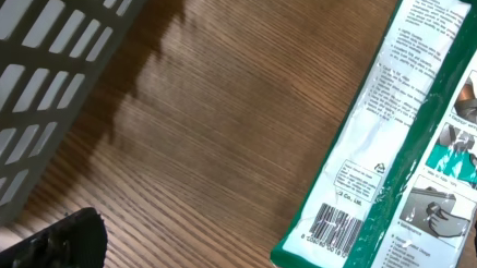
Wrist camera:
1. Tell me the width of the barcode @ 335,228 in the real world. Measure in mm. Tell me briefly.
The barcode @ 335,228: about 35 mm.
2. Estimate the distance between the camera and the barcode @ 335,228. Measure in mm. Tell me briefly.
268 mm or so.
